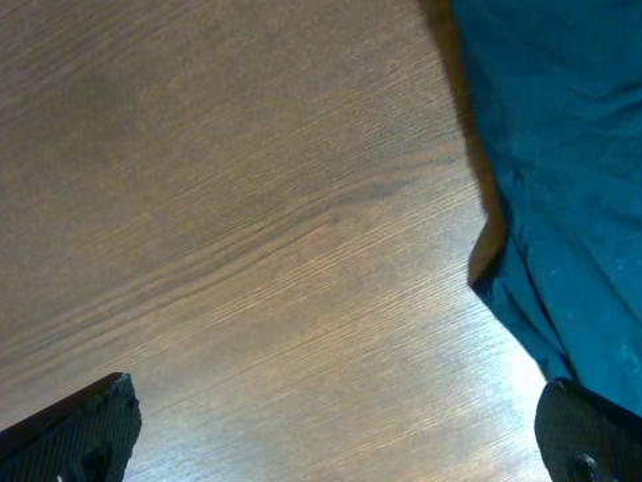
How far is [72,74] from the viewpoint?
1.009 ft

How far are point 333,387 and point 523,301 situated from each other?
15.7 centimetres

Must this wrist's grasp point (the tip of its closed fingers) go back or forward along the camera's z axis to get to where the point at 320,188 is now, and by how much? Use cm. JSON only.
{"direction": "forward", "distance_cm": 21.9}

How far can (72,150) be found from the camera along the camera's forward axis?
31.8 centimetres

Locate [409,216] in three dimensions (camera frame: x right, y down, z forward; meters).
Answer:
(0.065, -0.018, 0.314)

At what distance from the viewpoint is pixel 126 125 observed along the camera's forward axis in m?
0.31

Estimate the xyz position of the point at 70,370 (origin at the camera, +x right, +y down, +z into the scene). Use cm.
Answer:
(-19.9, 10.3, 35.0)

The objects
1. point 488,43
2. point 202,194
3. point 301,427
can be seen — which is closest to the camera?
point 488,43

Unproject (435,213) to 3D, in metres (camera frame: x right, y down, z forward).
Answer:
(0.083, -0.020, 0.313)

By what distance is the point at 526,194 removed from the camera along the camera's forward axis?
0.28 metres

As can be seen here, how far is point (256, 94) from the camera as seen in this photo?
30.4 cm

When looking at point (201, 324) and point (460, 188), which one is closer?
point (460, 188)

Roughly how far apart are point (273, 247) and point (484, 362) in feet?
0.61

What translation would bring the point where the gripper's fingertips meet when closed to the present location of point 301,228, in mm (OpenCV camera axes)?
(-17, -44, 225)

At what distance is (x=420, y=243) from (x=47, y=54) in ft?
0.97

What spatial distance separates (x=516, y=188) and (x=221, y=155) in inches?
8.07

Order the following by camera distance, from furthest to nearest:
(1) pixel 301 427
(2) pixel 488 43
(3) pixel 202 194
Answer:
(1) pixel 301 427 → (3) pixel 202 194 → (2) pixel 488 43

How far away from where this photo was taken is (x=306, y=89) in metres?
0.30

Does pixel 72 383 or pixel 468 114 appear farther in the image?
pixel 72 383

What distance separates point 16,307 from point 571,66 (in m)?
0.43

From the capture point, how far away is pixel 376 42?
29.4 centimetres

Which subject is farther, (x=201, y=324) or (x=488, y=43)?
(x=201, y=324)

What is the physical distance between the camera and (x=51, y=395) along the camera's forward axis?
355 millimetres

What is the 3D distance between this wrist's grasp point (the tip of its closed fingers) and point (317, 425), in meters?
0.28

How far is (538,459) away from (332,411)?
17.4 centimetres

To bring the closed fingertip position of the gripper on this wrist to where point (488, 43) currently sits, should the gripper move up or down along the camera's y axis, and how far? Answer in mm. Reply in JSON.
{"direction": "up", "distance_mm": 154}

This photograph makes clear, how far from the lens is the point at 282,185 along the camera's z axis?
31.5 centimetres
